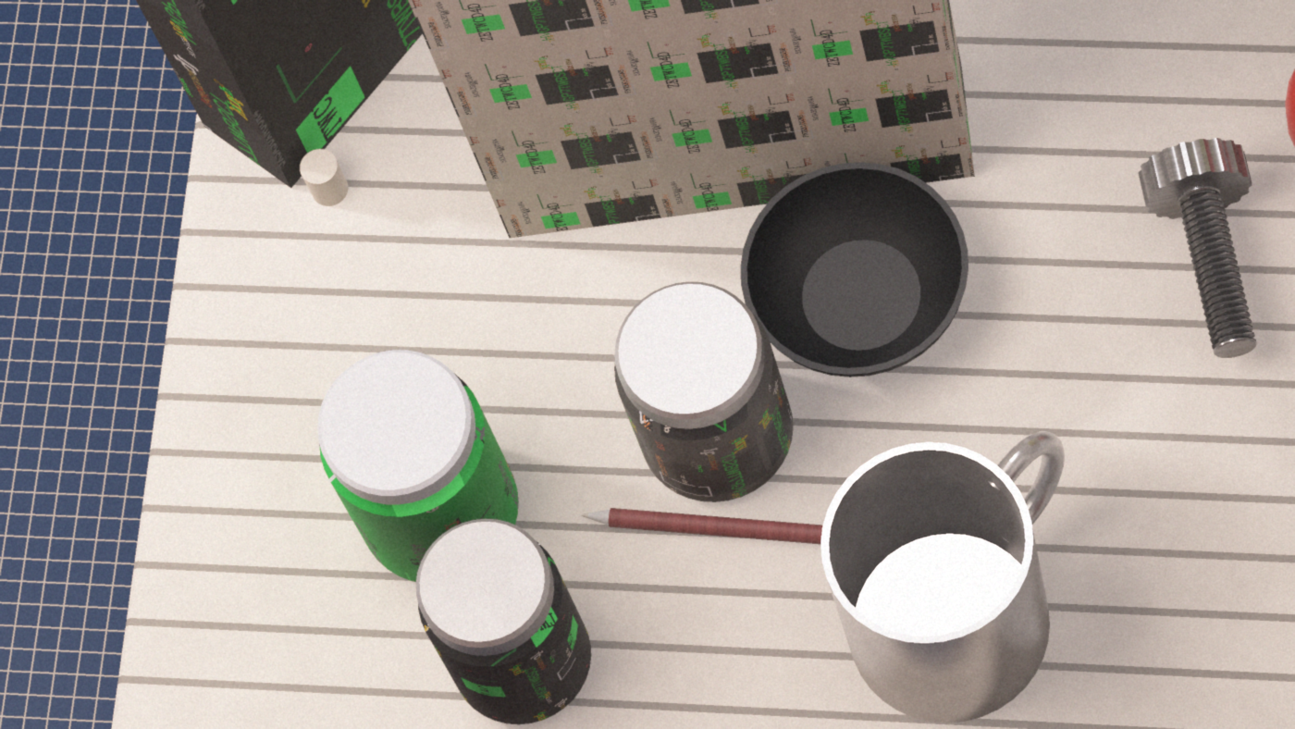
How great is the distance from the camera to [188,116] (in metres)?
3.269

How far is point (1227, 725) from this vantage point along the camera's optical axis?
213.1cm

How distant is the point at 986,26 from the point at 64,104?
1153 mm

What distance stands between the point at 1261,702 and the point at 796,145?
0.318 metres

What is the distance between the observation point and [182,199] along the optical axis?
10.655 ft

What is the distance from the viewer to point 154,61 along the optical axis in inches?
129.43

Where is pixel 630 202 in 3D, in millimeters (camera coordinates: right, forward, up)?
(-8, 2234, 73)

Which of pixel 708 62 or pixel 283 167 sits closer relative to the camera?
pixel 708 62

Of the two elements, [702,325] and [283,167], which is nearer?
[702,325]

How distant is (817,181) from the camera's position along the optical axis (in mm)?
2215

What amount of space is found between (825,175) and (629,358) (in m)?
0.152

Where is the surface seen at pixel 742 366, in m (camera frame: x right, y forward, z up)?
(0.040, 2.110, -0.001)

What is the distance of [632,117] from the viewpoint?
2.151m

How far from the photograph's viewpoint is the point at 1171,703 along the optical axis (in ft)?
7.013

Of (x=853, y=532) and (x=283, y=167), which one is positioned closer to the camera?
(x=853, y=532)

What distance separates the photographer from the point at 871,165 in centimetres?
221.0

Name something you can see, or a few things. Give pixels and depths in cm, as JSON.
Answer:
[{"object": "pen", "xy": [709, 525], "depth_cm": 218.8}, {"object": "bolt", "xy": [1201, 204], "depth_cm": 218.6}]

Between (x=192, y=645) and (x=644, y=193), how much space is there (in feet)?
0.937
